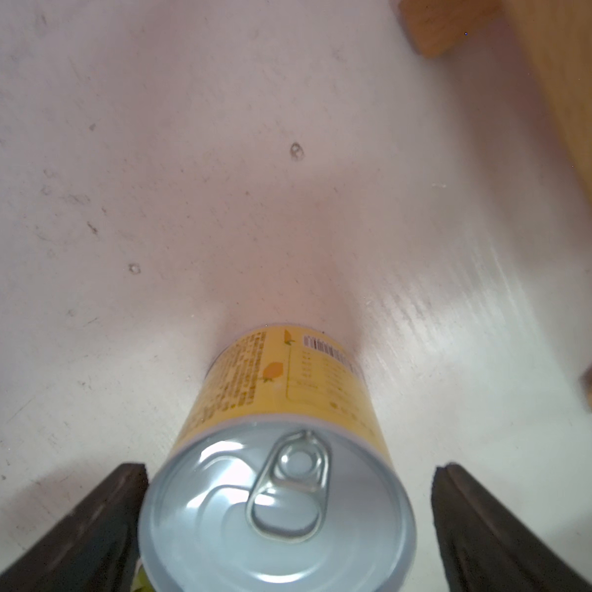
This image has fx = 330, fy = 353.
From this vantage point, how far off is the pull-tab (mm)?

90 mm

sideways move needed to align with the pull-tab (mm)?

left 3 mm

